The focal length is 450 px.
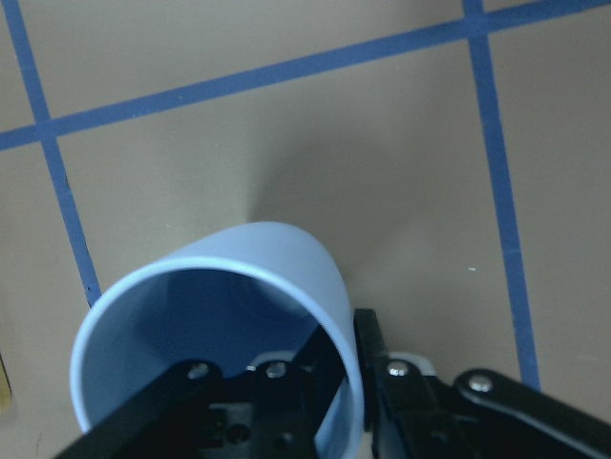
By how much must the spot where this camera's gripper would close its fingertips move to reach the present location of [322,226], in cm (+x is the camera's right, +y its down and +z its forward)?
(-0.7, -4.0, 8.6)

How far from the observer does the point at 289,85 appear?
233mm

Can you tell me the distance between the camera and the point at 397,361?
0.382 ft

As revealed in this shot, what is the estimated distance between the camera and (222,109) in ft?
0.780

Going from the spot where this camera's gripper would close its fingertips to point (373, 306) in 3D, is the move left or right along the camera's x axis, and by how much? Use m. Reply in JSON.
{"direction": "right", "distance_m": 0.022}

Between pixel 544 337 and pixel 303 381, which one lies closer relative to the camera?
pixel 303 381

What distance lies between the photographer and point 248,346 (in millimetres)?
206

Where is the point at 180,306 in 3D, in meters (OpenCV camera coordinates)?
(-0.054, 0.032, 0.181)

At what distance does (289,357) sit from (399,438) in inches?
1.99

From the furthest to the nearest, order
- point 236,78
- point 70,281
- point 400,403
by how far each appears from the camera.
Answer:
point 70,281 → point 236,78 → point 400,403

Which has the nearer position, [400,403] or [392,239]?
[400,403]

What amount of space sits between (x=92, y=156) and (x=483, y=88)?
21.3 centimetres

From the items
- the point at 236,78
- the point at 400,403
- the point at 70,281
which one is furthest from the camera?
the point at 70,281

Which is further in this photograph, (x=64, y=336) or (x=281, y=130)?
(x=64, y=336)

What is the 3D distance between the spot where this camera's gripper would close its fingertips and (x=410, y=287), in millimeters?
97

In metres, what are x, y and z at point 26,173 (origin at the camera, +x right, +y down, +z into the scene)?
(-0.164, -0.031, 0.254)

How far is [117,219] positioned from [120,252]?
20 millimetres

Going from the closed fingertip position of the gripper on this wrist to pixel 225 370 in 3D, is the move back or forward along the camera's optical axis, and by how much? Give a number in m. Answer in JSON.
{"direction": "forward", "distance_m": 0.023}

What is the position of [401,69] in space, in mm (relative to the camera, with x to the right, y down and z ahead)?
(45, -80, 226)

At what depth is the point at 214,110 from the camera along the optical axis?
0.238 meters

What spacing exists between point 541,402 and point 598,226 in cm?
17.0

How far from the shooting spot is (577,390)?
0.249 meters

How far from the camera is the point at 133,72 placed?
238 mm

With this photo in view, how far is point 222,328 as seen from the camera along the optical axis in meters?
0.205

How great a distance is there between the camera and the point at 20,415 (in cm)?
28.4

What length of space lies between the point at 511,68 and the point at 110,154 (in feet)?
0.709
